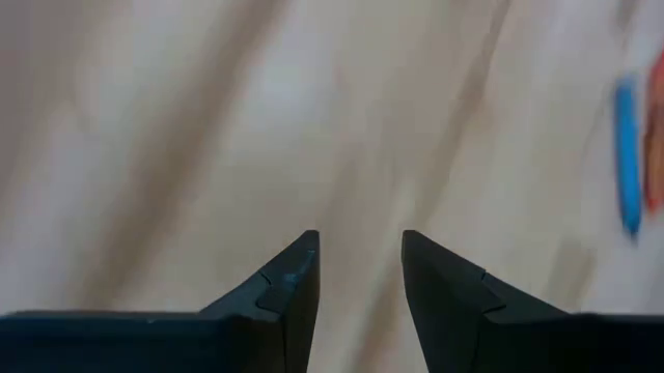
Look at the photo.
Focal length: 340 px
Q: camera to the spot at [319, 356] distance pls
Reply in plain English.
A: Seen from the camera, the spot at [319, 356] lies at a depth of 5.5 inches.
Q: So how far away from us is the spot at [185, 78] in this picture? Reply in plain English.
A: In this image, the depth of the spot at [185, 78] is roughly 4.8 inches.
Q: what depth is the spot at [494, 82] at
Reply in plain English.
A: Seen from the camera, the spot at [494, 82] lies at a depth of 6.7 inches.
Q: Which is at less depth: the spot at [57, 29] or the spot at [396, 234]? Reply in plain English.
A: Between the spot at [57, 29] and the spot at [396, 234], the one more in the foreground is the spot at [57, 29].
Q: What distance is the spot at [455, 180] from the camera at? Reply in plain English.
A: The distance from the camera to the spot at [455, 180] is 6.4 inches.
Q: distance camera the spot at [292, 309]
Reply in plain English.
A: The distance from the camera to the spot at [292, 309] is 2.4 inches.
